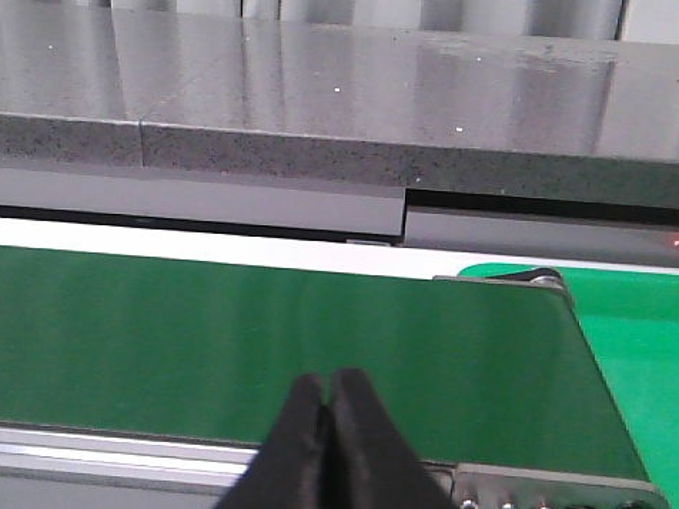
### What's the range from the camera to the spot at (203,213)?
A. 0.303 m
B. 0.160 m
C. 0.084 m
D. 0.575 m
D

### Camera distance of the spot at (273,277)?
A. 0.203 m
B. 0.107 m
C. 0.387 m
C

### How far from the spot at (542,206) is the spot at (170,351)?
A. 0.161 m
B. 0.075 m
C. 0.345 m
C

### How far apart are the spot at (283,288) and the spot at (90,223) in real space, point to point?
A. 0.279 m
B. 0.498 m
A

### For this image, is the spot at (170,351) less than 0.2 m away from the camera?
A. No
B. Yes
A

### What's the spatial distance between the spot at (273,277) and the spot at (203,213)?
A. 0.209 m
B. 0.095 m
A

